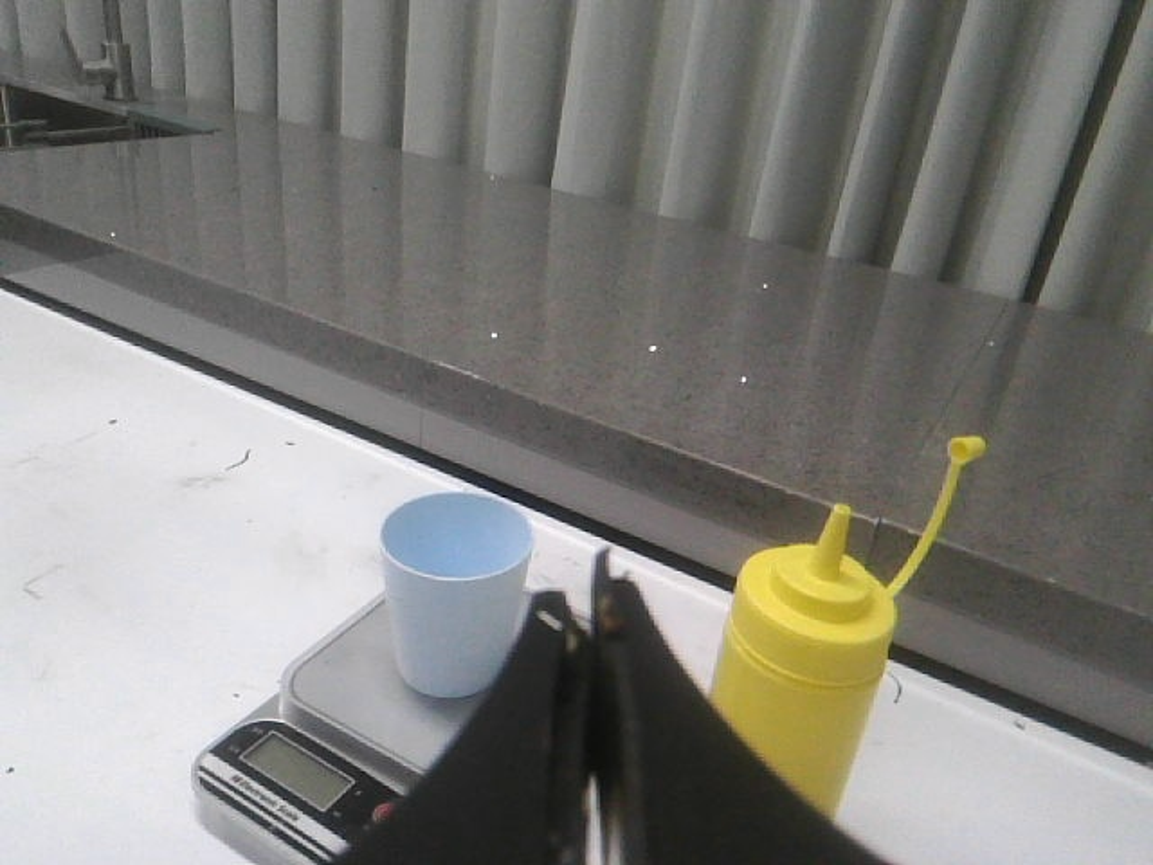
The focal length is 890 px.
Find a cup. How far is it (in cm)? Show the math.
Pixel: (458, 548)
Opposite edges: (456, 492), (456, 696)
Span in pixels = 696 - 492 = 204 px
Actual span ≈ 10.1 cm
Depth = focal length × actual span / span in pixels = 890 × 10.1 / 204 = 44.1 cm
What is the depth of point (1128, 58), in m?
0.93
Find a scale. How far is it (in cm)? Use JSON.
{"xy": [317, 766], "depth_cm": 42.1}
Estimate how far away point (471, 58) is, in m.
1.38
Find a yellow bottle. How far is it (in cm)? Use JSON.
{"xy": [811, 626], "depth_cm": 33.3}
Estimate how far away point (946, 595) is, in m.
0.54
